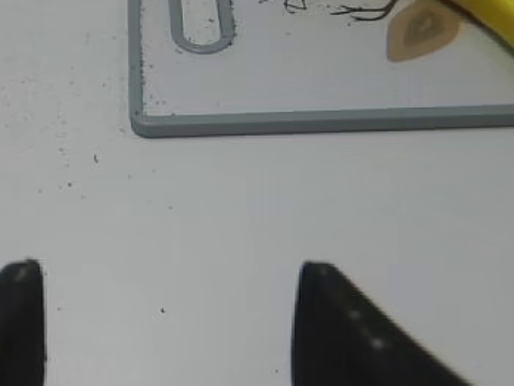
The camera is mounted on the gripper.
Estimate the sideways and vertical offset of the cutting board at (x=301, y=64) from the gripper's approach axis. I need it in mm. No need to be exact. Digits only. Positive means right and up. [85, -47]
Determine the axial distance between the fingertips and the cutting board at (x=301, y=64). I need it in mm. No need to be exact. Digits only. 325
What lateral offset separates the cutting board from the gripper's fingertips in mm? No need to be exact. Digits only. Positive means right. 85
